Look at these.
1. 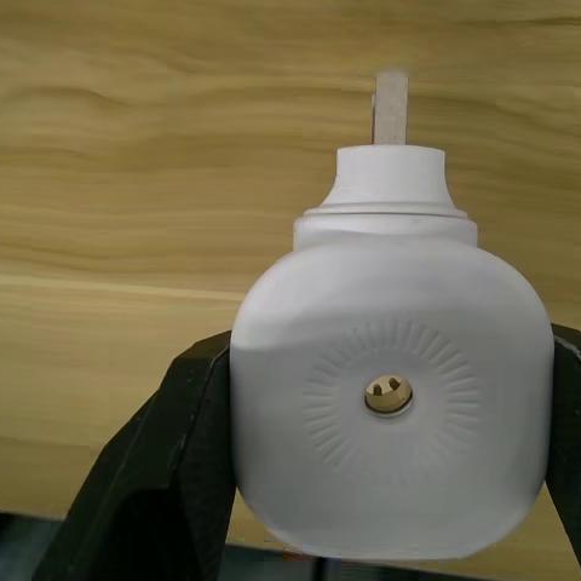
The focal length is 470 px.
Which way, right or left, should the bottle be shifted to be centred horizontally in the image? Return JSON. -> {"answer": "left"}
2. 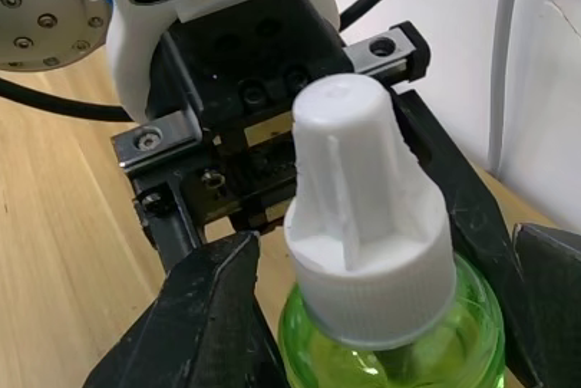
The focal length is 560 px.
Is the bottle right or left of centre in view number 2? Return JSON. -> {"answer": "right"}
